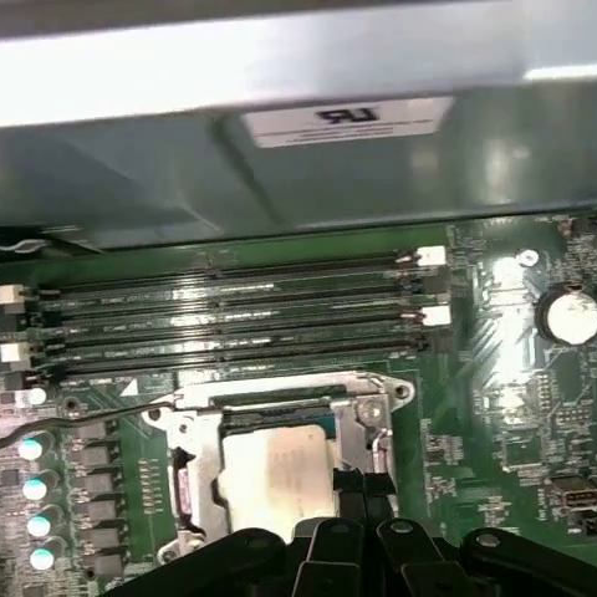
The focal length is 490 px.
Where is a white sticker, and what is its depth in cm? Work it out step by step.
Pixel: (353, 121)
Endpoints: (249, 130), (446, 113)
Apparent size = sqrt((446 - 249)^2 + (130 - 113)^2) = 198 px
Real size ≈ 3.1 cm
Depth = focal length * real size / apparent size = 490 * 3.1 / 198 = 7.7 cm
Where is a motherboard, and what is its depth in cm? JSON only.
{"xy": [462, 360], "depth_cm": 19.1}
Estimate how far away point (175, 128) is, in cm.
7.5
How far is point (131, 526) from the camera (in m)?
0.192
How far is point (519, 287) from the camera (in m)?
0.191
